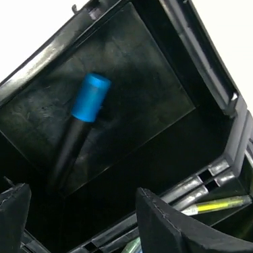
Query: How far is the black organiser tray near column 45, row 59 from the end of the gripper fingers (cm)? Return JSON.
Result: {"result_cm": 7.2}
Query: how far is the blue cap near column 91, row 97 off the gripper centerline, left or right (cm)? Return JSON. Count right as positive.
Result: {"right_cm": 0.5}
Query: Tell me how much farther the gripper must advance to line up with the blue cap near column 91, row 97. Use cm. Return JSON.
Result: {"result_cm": 8.1}
